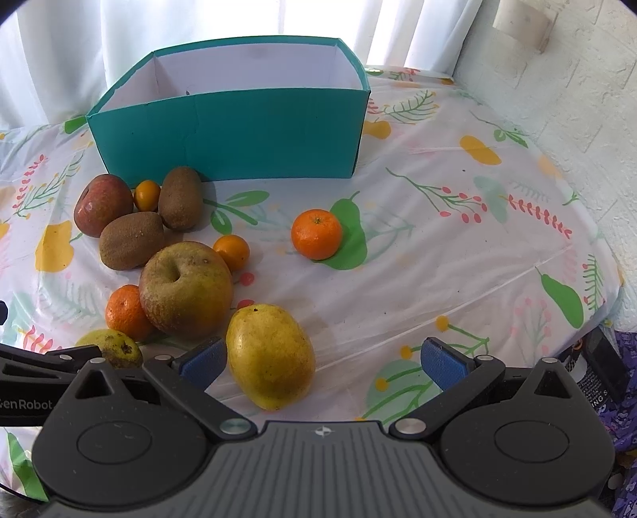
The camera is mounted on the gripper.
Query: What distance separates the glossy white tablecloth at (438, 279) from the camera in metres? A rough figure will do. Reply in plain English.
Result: The camera is 0.26 m from the glossy white tablecloth at (438, 279).
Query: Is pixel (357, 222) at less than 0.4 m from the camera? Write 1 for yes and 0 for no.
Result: 1
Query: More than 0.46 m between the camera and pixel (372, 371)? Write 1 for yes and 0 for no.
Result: 0
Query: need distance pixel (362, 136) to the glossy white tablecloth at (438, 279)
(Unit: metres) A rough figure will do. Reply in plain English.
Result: Around 0.22 m, point to point.
